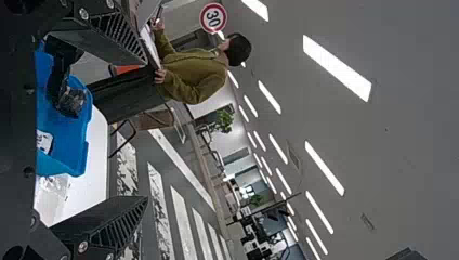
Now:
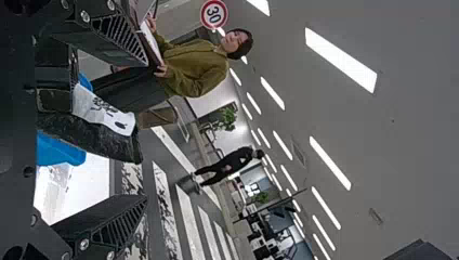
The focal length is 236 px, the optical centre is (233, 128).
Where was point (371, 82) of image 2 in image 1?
[366, 91]
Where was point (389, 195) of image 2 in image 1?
[381, 202]
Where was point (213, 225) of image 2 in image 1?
[207, 228]
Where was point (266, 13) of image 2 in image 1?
[265, 18]
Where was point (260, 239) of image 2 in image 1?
[253, 242]
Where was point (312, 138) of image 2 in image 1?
[307, 143]
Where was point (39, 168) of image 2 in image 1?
[40, 178]
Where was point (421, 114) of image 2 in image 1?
[413, 124]
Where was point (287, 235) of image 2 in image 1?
[280, 238]
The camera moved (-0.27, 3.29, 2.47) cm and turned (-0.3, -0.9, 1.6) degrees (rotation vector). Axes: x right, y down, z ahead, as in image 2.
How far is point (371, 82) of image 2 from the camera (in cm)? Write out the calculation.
Match in image 1: (366, 91)
Lens distortion: small
Corrected for the turn = (366, 91) rotated by (0.3, 0.9, -1.6) degrees = (370, 86)
Parallax in y = 86 - 82 = 4 px, too small to triangulate
Depth: about 239.7 cm
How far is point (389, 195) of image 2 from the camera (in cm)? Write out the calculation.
Match in image 1: (381, 202)
Lens distortion: small
Corrected for the turn = (381, 202) rotated by (0.3, 0.9, -1.6) degrees = (388, 197)
Parallax in y = 197 - 195 = 2 px, too small to triangulate
Depth: about 314.9 cm
